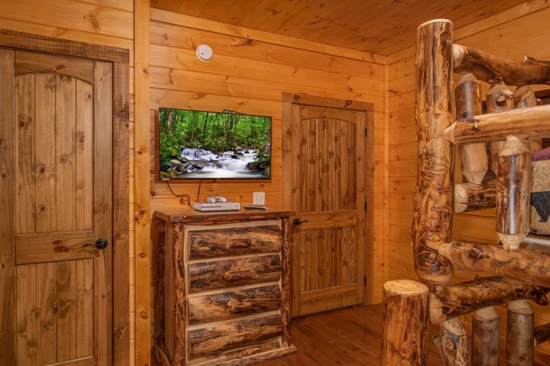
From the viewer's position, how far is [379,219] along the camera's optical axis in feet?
12.7

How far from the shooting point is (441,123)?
114 cm

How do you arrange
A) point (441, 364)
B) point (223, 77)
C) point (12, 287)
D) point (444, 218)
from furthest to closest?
1. point (223, 77)
2. point (441, 364)
3. point (12, 287)
4. point (444, 218)

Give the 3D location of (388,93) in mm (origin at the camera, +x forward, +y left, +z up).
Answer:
(3895, -1208, 962)

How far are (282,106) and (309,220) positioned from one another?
3.61ft

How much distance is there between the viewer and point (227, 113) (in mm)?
2969

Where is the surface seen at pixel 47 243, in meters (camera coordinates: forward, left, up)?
(2.17, 1.35, -0.36)

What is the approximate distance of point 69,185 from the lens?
2229mm

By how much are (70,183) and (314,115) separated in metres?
2.17

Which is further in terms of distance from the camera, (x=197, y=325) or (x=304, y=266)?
(x=304, y=266)

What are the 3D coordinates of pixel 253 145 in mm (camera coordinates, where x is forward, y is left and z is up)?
(3061, 182, 317)

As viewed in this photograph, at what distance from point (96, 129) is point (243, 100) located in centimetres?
125

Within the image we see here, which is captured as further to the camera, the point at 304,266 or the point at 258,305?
the point at 304,266

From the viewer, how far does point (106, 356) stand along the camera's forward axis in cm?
233

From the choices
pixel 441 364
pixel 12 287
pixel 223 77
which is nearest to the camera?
pixel 12 287

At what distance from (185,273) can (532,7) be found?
3.11 m

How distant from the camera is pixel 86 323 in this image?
228 cm

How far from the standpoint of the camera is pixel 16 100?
2.09 meters

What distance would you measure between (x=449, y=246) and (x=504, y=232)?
16 cm

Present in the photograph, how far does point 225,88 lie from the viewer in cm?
306

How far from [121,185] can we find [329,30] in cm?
218

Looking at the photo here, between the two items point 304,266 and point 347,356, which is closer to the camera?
point 347,356

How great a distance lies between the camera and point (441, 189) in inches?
45.1
